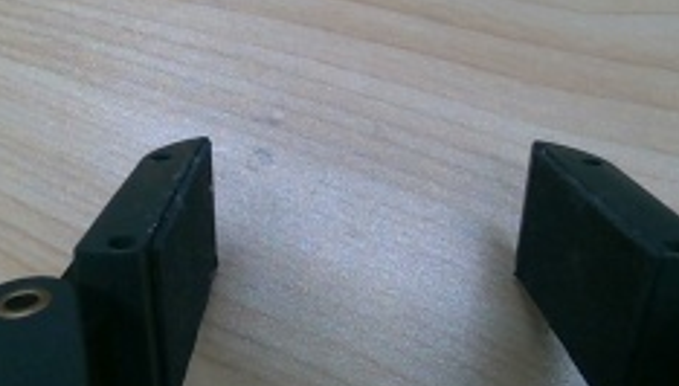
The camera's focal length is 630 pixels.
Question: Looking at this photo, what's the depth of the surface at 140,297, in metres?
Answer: 0.067 metres

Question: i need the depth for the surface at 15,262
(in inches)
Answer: 4.3 inches

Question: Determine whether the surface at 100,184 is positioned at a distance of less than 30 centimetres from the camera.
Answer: yes

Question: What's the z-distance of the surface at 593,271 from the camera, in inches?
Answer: 3.0 inches

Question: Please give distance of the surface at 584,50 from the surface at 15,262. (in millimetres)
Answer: 121 millimetres

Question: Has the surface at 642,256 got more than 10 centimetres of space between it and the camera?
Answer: no

